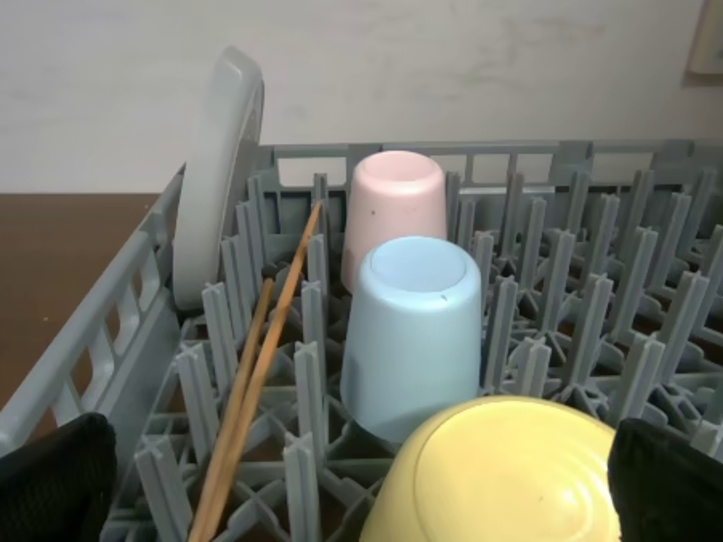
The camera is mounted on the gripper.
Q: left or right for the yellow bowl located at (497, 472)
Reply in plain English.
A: From what I can see, right.
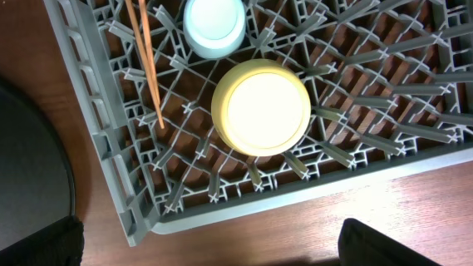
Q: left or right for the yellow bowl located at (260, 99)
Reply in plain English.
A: From what I can see, right.
